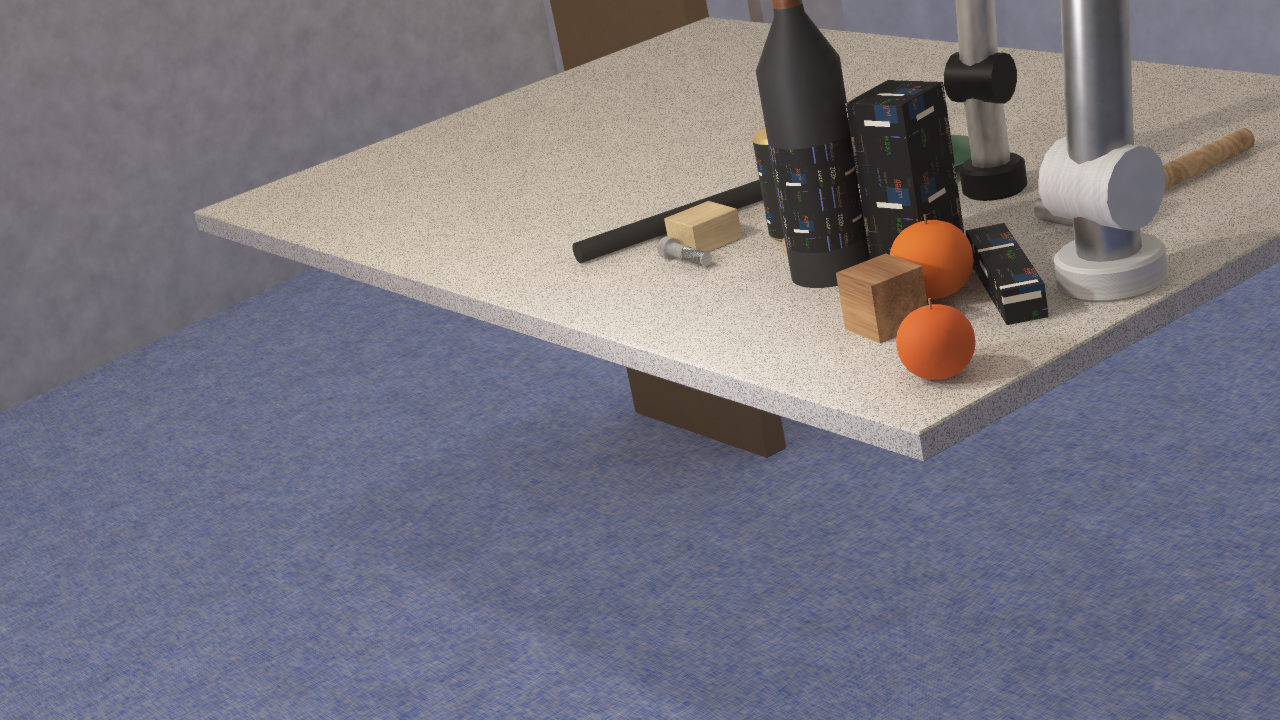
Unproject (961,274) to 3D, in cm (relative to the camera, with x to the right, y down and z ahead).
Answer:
(32.1, -8.5, 209.8)

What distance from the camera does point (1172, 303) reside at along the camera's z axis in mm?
2035

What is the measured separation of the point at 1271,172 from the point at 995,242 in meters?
0.363

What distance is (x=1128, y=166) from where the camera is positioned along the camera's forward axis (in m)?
1.996

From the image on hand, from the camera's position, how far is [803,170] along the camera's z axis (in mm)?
2171

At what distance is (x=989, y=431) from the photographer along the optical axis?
3.932m

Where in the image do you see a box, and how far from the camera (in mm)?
(903, 159), 2136 mm

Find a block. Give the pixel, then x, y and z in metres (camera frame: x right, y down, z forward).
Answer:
(705, 226), at (0.074, -0.151, 2.380)

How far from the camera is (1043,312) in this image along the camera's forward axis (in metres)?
2.031

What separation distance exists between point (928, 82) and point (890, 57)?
33.77 inches

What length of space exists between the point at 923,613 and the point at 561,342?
1.282 m

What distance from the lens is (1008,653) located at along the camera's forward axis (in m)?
3.209

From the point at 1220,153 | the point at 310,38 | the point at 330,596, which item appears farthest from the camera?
the point at 310,38

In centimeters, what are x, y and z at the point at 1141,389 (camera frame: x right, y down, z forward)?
(94.8, 5.6, 397.5)

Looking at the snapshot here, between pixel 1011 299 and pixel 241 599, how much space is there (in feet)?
7.240

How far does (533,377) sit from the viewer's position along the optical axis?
4.610m

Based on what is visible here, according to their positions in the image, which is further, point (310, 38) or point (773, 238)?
point (310, 38)

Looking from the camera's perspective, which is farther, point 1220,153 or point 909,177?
point 1220,153

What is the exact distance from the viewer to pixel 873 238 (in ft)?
7.235
